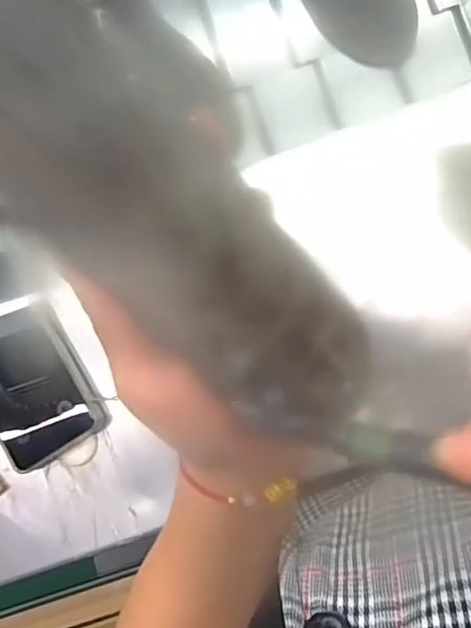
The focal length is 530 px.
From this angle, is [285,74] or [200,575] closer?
[200,575]

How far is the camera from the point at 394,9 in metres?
0.428

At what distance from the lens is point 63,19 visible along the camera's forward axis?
0.590 ft

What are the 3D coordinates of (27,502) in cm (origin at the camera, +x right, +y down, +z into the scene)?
(-15.9, 14.7, 45.6)

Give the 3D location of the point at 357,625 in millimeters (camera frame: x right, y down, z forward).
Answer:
(46, 114, 197)

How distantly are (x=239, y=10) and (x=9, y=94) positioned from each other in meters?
0.379

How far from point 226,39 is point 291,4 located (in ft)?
0.220

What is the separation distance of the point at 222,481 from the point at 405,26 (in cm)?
39.8

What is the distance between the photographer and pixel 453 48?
1.390ft

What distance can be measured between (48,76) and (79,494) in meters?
0.353

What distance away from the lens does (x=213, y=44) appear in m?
0.480

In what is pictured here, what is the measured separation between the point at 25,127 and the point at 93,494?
1.123 feet

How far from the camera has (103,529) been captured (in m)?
0.441

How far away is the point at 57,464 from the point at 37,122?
341mm

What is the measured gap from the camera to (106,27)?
184 millimetres

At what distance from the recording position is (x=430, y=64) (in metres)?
0.430

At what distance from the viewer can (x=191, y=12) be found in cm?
48.2

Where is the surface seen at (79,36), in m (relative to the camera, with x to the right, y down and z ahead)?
(-0.050, -0.092, 0.180)

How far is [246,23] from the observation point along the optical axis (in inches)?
18.71
